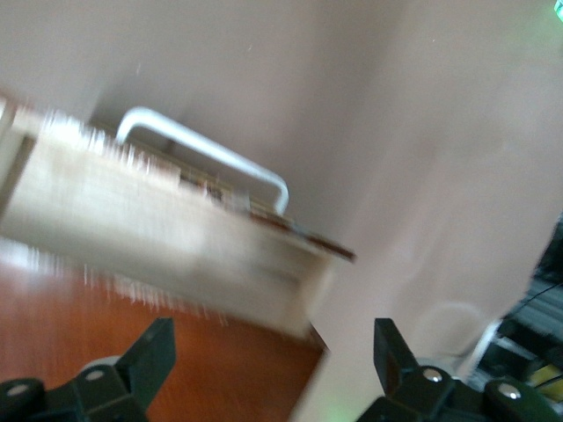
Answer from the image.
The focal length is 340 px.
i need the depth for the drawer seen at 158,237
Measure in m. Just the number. 0.348
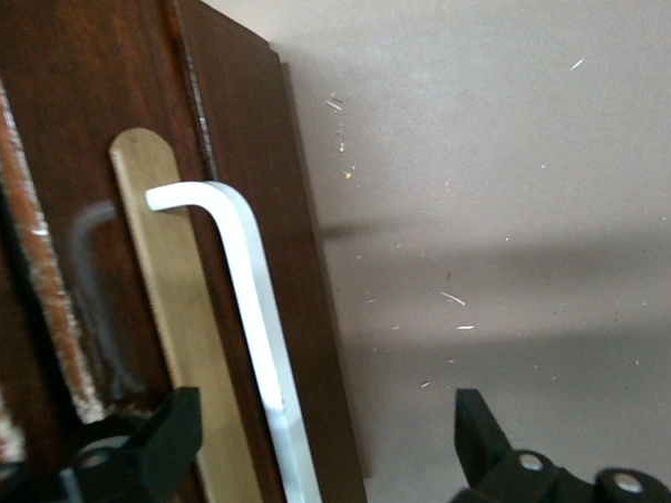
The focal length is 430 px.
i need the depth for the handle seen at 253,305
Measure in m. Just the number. 0.150
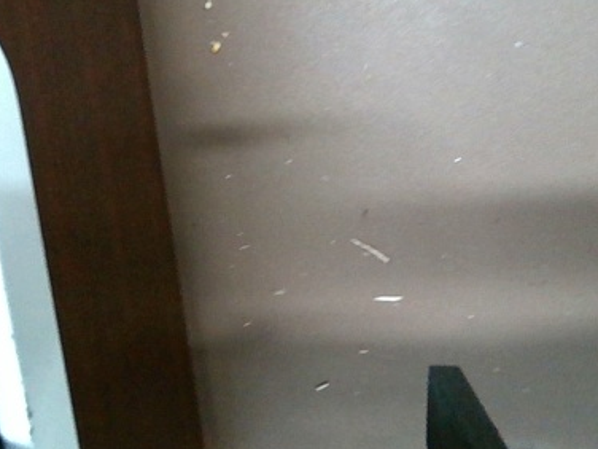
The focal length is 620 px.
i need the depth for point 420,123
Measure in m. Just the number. 0.234
